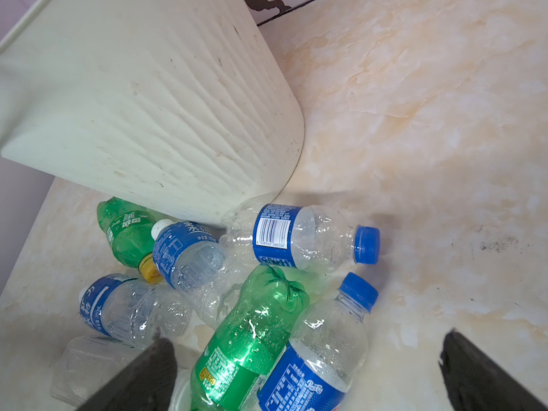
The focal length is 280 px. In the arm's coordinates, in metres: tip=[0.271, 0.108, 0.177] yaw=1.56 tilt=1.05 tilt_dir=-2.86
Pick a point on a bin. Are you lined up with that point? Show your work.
Bin: pixel (148, 86)
Spot straight below the gripper: (394, 354)
Offset right in the image ≈ -0.101 m
Offset up in the image ≈ 0.144 m
Image right, in the arm's axes = (cos(yaw), sin(yaw)) = (cos(1.56), sin(1.56)) = (0.011, 1.000)
Image up, in the arm's axes = (-sin(yaw), cos(yaw)) = (-1.000, 0.011)
Move = offset right × image right + offset up × image up = -0.101 × (0.011, 1.000) + 0.144 × (-1.000, 0.011) = (-0.145, -0.099) m
New position = tip + move = (0.271, 0.108) + (-0.145, -0.099) = (0.126, 0.009) m
Distance to move = √((-0.145)² + (-0.099)²) = 0.176 m
Lined up (within 0.02 m)? 0.176 ≥ 0.02, so no
